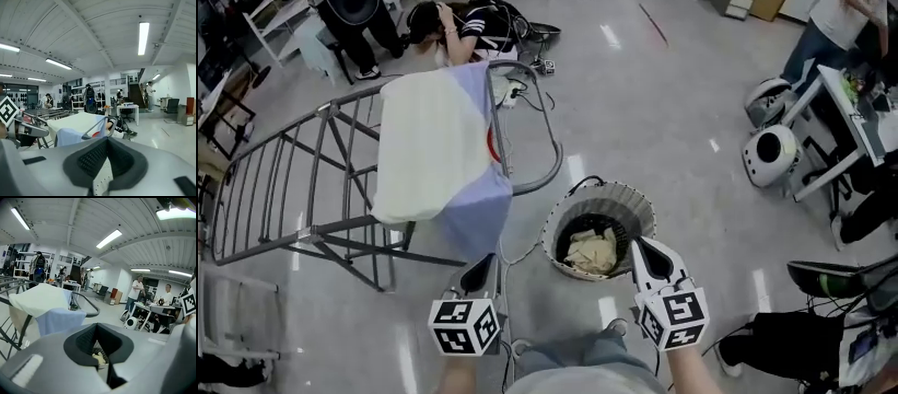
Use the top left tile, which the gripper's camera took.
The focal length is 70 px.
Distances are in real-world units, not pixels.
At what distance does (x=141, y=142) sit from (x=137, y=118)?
3.681 ft

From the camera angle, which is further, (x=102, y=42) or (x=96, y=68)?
(x=96, y=68)

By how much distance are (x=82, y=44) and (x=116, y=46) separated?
115.3 centimetres

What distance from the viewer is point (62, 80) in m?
5.266

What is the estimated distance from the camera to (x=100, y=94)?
340.9 centimetres

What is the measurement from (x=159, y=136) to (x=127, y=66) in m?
3.408

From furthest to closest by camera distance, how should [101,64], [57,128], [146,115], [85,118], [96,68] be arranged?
[96,68] → [101,64] → [146,115] → [85,118] → [57,128]

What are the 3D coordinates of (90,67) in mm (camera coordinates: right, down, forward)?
(-446, -1745, 3974)

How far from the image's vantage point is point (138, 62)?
306.5 cm

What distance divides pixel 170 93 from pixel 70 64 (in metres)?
5.459

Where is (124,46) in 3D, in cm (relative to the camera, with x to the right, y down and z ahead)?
(88.1, -187.1, 212.9)

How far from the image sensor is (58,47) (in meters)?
2.076

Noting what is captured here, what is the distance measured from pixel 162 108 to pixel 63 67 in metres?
6.337

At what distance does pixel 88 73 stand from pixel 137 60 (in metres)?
2.906

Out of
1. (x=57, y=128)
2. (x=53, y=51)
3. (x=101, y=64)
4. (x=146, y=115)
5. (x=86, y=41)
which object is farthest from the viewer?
(x=101, y=64)

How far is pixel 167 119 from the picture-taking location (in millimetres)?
2111

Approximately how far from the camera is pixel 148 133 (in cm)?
153.3

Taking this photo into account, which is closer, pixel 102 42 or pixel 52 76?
pixel 102 42

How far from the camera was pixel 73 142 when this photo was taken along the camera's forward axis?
34.9cm

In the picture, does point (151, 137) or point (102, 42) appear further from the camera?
point (102, 42)

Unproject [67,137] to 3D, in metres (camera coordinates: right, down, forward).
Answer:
(-0.179, 0.224, 0.361)

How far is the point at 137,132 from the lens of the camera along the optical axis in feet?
5.739

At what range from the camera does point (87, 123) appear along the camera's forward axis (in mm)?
630
